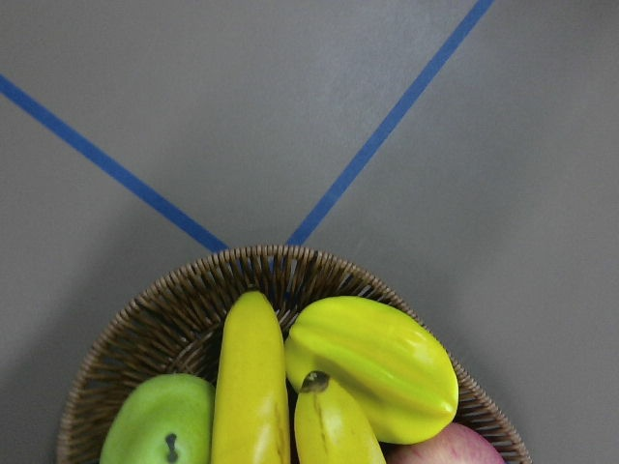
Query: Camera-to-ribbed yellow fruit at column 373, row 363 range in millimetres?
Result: 218 mm.
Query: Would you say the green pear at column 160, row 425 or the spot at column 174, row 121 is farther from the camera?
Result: The spot at column 174, row 121.
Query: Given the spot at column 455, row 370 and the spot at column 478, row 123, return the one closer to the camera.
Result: The spot at column 455, row 370.
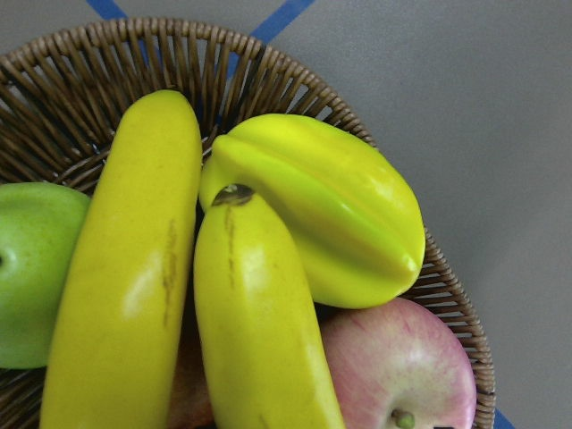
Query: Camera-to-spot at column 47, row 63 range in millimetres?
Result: 176 mm.
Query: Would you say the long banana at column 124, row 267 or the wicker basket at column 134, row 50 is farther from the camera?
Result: The wicker basket.
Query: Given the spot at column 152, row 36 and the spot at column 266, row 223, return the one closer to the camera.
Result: The spot at column 266, row 223.
